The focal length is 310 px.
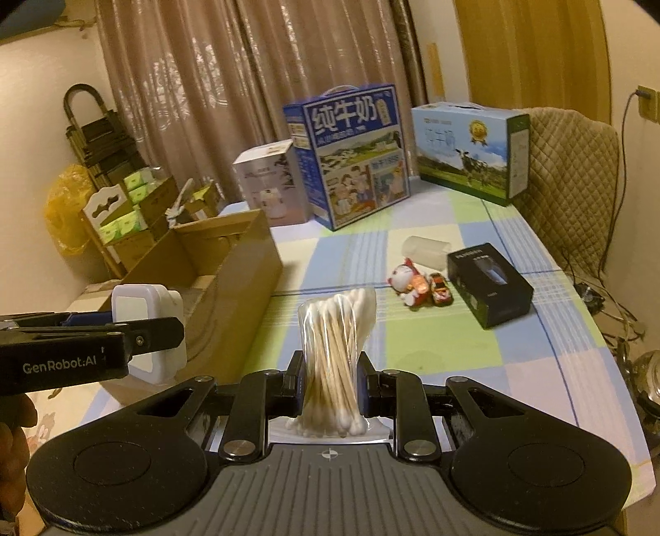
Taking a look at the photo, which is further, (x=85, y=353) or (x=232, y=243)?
(x=232, y=243)

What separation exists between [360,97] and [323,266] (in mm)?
346

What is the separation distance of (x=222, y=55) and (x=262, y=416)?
1.873 meters

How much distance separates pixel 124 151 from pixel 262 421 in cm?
229.6

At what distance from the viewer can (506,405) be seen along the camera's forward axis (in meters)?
0.068

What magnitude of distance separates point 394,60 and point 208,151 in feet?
3.948

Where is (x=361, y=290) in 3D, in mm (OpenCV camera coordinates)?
(14, 3, 146)

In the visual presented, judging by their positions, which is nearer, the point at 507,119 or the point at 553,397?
the point at 553,397

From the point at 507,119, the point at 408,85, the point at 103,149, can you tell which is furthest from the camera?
the point at 103,149

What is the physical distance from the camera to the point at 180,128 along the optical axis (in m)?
1.572

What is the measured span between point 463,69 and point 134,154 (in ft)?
6.773

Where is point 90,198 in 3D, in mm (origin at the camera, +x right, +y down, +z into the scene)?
(-1260, -454, 1203)

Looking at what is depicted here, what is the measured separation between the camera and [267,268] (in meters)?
0.519

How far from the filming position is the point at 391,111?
0.575m

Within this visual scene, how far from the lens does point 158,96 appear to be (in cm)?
142.7

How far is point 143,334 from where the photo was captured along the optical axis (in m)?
0.136

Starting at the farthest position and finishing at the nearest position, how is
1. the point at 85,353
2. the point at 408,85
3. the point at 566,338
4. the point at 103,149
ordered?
the point at 103,149 > the point at 408,85 > the point at 566,338 > the point at 85,353

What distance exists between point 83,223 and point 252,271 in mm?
1402

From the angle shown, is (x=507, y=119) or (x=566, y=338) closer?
(x=566, y=338)

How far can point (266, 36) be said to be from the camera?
3.949ft

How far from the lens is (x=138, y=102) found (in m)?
1.469

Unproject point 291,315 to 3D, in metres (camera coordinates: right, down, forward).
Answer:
(-0.062, 0.048, 0.481)

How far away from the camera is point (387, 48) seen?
1.150 m
